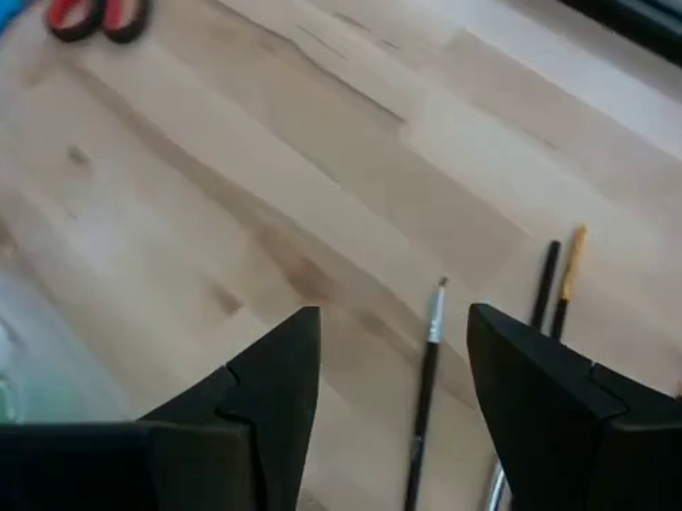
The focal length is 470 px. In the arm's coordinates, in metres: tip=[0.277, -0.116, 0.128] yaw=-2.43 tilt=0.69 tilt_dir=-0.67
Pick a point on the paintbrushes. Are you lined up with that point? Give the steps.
Paintbrushes: at (426, 383)
Where the gripper would land if it went straight down: (421, 372)
Offset right in the image ≈ 0.003 m
Offset up in the image ≈ -0.006 m
Image right, in the arm's axes = (cos(yaw), sin(yaw)) = (cos(-2.43), sin(-2.43)) = (-0.757, -0.653)
Image up, in the arm's axes = (-sin(yaw), cos(yaw)) = (0.653, -0.757)
Move = offset right × image right + offset up × image up = 0.003 × (-0.757, -0.653) + (-0.006) × (0.653, -0.757) = (-0.006, 0.003) m
Target = tip + move = (0.277, -0.116) + (-0.006, 0.003) = (0.271, -0.113) m
Length of the move = √((-0.006)² + 0.003²) = 0.007 m
Lined up (within 0.02 m)? 0.007 < 0.02, so yes
